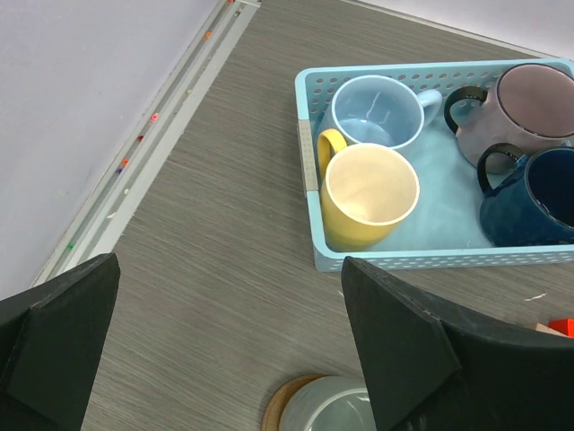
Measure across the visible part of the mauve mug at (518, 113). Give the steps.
Real size ≈ 8.4 cm
Edges: (502, 74), (534, 152)
Size in the image = √((534 - 502)² + (152 - 74)²) = 84 px
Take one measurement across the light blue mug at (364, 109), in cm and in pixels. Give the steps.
Real size ≈ 9.3 cm
Edges: (331, 101), (424, 125)
Size in the image = √((424 - 331)² + (125 - 101)²) = 96 px
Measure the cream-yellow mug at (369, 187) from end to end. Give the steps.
Real size ≈ 9.0 cm
Edges: (366, 144), (373, 244)
Size in the image = √((373 - 366)² + (244 - 144)²) = 100 px
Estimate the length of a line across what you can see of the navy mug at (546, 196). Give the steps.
Real size ≈ 8.9 cm
Edges: (546, 150), (546, 244)
Size in the image = 244 - 150 = 94 px
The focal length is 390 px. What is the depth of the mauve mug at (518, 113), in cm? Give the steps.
Depth = focal length · real size / size in the image = 390 · 8.4 / 84 = 39.0 cm
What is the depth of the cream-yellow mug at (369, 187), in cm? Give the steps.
Depth = focal length · real size / size in the image = 390 · 9.0 / 100 = 35.1 cm
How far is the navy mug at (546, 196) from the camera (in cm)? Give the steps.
Depth = focal length · real size / size in the image = 390 · 8.9 / 94 = 36.9 cm
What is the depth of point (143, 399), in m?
0.369
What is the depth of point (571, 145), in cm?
38.8
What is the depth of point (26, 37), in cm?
32.5
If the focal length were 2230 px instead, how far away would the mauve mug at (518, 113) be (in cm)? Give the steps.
Depth = focal length · real size / size in the image = 2230 · 8.4 / 84 = 223.0 cm
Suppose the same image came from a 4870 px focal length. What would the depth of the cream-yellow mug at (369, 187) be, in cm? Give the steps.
Depth = focal length · real size / size in the image = 4870 · 9.0 / 100 = 438.3 cm
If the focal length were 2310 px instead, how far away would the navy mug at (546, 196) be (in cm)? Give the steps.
Depth = focal length · real size / size in the image = 2310 · 8.9 / 94 = 218.7 cm
